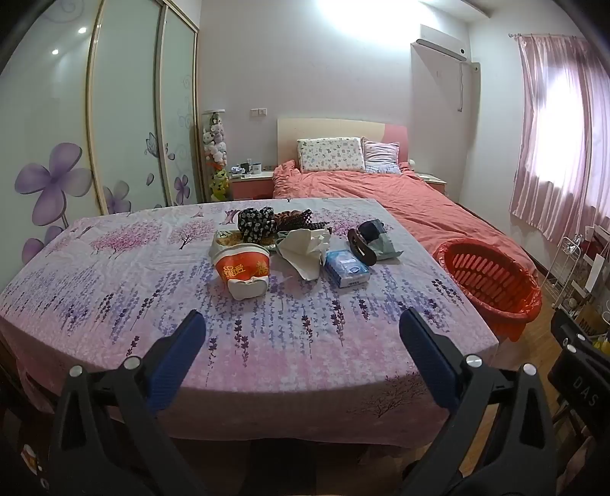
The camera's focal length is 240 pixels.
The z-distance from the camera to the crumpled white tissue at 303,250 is 14.2 in.
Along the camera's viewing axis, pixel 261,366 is 9.1 in out.
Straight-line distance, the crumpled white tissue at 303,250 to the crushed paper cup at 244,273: 3.8 in.
